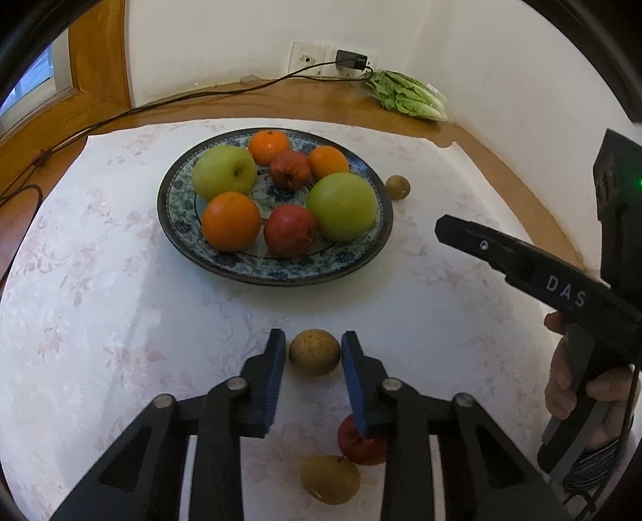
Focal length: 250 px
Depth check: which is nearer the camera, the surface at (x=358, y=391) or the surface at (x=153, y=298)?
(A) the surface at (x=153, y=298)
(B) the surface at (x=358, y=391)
B
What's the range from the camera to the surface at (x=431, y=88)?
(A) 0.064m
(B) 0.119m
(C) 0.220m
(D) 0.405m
D
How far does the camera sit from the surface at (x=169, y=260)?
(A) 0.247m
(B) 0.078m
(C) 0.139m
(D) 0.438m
C
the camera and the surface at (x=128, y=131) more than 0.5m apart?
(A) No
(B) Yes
A
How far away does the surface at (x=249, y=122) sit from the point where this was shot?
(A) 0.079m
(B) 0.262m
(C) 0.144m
B
